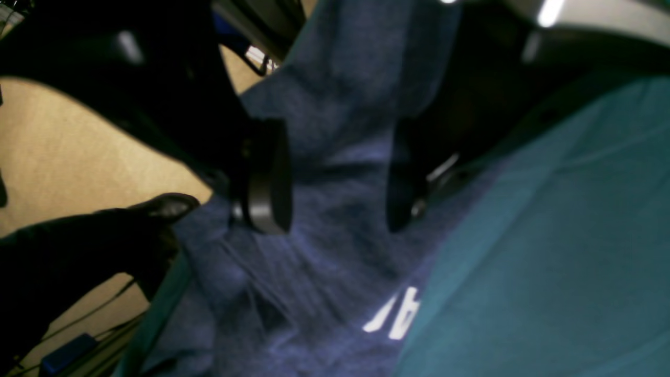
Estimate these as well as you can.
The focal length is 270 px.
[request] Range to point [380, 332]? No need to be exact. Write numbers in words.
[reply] Sixteen centimetres
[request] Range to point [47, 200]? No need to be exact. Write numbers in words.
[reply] One hundred seventeen centimetres
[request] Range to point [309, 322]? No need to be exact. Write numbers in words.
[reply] Thirteen centimetres
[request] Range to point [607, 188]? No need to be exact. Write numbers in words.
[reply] Sixteen centimetres
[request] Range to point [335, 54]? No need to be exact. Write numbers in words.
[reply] Fifteen centimetres
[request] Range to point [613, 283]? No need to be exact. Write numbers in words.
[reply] Sixteen centimetres
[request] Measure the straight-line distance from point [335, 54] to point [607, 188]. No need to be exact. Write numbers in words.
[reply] Seventeen centimetres
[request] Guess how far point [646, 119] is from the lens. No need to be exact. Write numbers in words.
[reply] Fifteen centimetres
